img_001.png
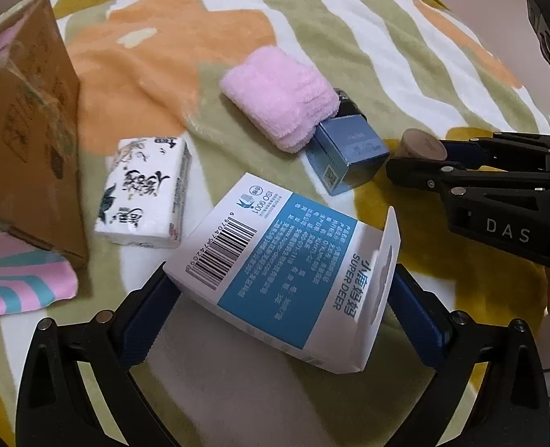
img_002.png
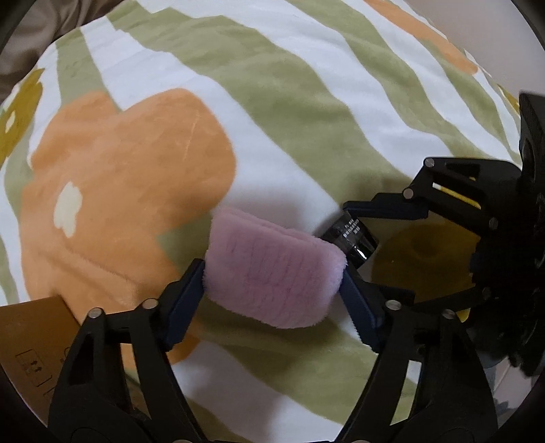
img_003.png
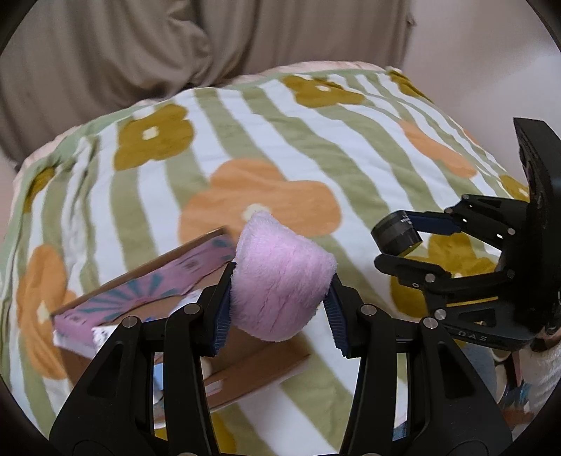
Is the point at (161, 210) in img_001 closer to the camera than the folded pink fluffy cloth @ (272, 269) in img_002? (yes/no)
No

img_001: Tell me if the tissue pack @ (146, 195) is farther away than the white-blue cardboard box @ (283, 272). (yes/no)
Yes

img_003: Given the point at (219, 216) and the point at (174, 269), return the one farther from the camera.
The point at (219, 216)

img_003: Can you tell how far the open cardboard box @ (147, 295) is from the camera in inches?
9.6 in

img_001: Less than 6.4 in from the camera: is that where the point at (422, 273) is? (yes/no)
Yes

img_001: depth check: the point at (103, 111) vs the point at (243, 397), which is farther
The point at (103, 111)

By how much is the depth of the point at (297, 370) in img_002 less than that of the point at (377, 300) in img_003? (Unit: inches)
7.4 in

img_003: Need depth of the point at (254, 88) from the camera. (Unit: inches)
24.9 in

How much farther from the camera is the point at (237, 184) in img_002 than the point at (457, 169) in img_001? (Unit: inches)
1.4 in

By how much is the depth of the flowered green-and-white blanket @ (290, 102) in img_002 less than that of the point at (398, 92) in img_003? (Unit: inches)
23.4 in

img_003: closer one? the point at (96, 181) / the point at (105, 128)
The point at (96, 181)

